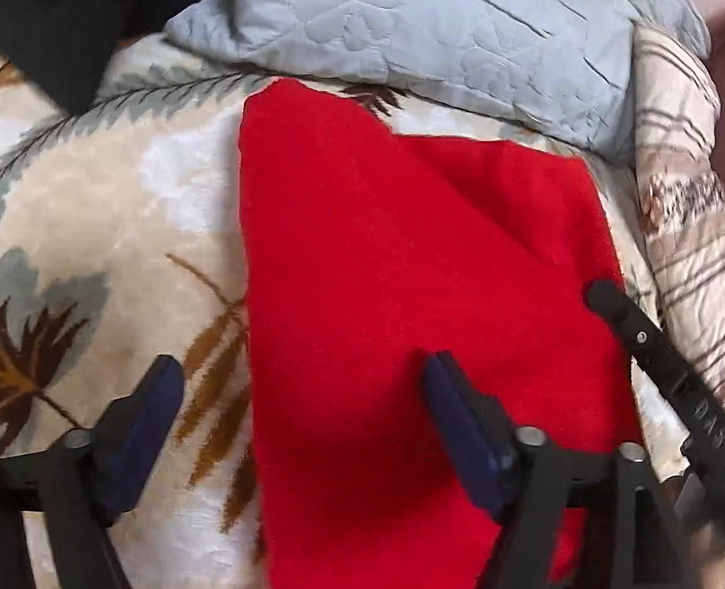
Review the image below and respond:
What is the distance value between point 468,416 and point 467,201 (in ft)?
0.392

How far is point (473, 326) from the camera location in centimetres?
14.0

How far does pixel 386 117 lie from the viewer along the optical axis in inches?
10.41

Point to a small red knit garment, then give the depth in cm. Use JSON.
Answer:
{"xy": [404, 298], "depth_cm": 13.8}

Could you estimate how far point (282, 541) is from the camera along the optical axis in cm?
10.7

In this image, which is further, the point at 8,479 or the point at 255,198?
the point at 255,198

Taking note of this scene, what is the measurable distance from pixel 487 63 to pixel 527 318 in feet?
0.723

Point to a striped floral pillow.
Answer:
(711, 235)

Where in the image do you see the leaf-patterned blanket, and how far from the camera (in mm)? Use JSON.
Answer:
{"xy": [28, 223], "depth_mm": 149}

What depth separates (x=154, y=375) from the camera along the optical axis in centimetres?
9.0

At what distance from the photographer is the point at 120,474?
0.201ft

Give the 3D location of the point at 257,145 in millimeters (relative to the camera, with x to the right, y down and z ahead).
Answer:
(-49, -72, 171)

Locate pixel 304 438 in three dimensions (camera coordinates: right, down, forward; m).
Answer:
(-0.017, 0.047, 0.119)

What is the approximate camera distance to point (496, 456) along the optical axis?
75mm

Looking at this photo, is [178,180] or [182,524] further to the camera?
[178,180]

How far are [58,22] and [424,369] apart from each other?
29.0 centimetres

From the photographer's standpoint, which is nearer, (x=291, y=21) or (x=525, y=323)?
(x=525, y=323)

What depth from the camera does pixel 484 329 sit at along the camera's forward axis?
0.463 feet

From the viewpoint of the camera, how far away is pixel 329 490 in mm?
112

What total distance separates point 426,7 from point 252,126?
15.9 centimetres
